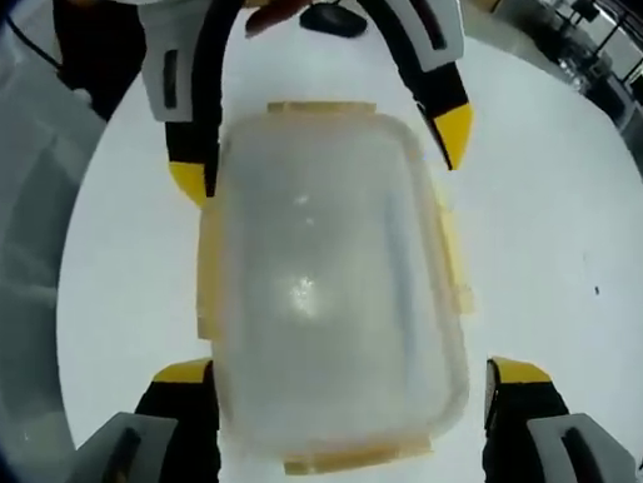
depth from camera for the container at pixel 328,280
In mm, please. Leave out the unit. 173
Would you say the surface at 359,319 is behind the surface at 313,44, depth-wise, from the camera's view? nope
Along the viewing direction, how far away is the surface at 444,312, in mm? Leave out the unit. 168
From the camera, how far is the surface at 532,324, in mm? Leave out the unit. 172
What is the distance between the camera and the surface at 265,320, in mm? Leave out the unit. 163
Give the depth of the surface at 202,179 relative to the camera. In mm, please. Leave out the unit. 126
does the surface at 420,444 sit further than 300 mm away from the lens nope
